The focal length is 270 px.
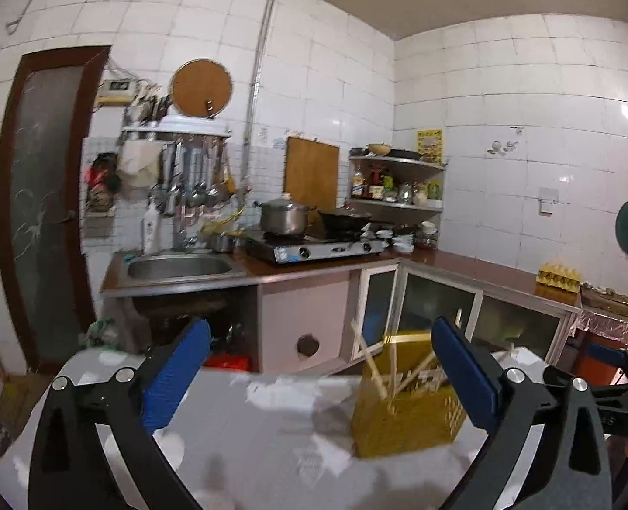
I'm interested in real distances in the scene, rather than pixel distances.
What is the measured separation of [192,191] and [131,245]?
447 mm

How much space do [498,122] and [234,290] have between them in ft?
6.538

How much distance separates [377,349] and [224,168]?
1463 millimetres

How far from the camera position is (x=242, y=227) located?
1.551 meters

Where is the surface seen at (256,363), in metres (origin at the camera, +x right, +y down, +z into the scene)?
(-0.270, 0.509, 1.168)

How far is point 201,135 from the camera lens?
1.241 meters

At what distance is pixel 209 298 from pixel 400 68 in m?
2.462

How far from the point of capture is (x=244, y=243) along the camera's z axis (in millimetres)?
1457

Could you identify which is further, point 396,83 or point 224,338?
point 396,83

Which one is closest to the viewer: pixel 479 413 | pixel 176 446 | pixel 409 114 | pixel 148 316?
pixel 479 413

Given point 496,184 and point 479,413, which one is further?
point 496,184

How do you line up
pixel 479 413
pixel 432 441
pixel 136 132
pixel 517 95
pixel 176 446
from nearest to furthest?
pixel 479 413 → pixel 176 446 → pixel 432 441 → pixel 136 132 → pixel 517 95

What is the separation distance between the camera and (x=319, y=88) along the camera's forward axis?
1645 millimetres

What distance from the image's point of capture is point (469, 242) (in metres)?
1.730

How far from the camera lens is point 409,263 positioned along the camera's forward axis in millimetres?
1526

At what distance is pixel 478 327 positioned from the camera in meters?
1.207

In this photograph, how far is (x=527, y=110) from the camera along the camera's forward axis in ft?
3.935

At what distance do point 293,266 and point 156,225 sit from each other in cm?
73.5

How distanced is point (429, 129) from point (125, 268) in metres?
2.247

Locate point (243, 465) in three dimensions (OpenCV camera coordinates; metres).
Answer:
(-0.093, 0.274, 0.261)

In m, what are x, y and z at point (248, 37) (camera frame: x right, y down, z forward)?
(-0.420, -1.352, 1.247)

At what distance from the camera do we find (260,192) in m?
1.576

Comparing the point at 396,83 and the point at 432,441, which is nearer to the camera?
the point at 432,441
